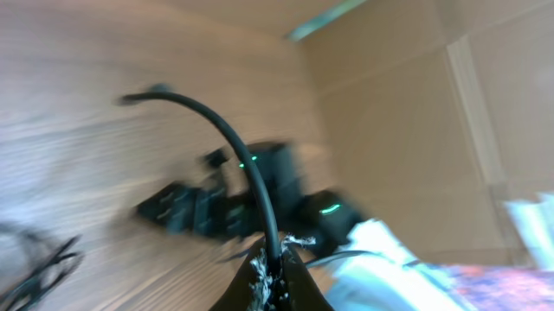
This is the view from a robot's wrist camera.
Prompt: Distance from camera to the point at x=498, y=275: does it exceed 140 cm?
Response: No

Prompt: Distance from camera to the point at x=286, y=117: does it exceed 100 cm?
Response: No

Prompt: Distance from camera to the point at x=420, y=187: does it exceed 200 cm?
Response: No

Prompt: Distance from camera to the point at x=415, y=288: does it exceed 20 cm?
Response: Yes

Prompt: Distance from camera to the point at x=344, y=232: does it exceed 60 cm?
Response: No

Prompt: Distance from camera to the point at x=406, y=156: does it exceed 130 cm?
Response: No

